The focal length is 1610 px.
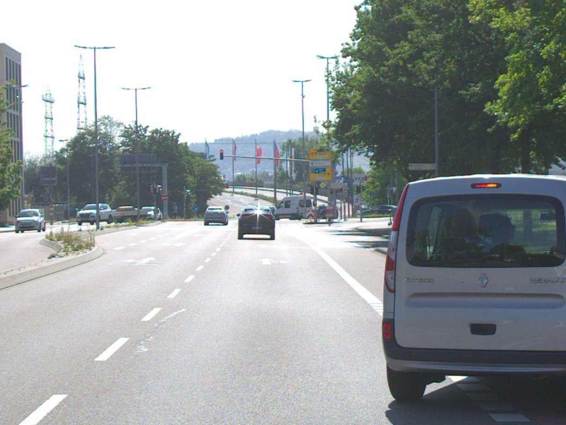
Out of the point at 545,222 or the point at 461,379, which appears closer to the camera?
the point at 545,222

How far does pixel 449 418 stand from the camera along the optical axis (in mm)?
11651

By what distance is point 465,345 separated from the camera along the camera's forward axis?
1187cm

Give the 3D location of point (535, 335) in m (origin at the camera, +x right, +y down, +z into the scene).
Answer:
(1.84, 0.89, 11.72)

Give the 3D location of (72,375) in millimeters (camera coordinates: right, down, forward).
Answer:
(-1911, 1471, 14584)

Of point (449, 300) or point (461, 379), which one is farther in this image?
point (461, 379)

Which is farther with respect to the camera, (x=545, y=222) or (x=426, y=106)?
(x=426, y=106)

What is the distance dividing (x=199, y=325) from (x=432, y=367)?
30.1 ft

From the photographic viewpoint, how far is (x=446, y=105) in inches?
2652

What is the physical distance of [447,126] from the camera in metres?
69.4

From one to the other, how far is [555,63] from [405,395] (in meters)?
26.1

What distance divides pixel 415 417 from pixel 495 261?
1.29m

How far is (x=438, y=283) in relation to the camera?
11976mm

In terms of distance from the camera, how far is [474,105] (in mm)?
62912

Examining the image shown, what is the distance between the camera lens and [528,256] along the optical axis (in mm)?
11752

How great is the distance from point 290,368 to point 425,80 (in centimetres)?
5385

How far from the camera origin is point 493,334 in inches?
467

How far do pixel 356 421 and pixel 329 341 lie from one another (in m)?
6.86

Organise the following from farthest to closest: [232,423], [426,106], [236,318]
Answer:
[426,106]
[236,318]
[232,423]

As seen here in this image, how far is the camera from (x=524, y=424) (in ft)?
37.6

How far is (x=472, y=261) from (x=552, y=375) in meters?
1.01

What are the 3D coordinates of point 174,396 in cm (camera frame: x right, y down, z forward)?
(-89, 148, 1304)

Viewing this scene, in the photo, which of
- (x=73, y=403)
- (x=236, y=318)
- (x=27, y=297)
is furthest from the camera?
(x=27, y=297)
